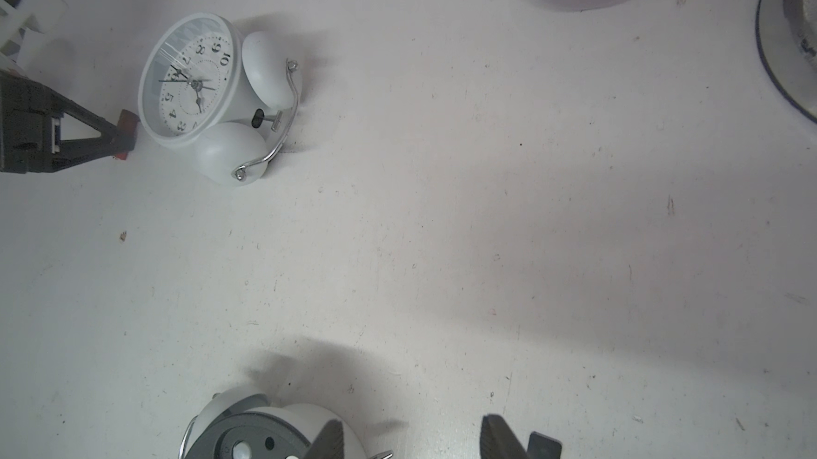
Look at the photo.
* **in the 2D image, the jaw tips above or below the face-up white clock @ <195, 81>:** Below.
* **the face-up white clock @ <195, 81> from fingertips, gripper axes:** 6.0 inches to the left, 3.7 inches up and 8.2 inches forward.
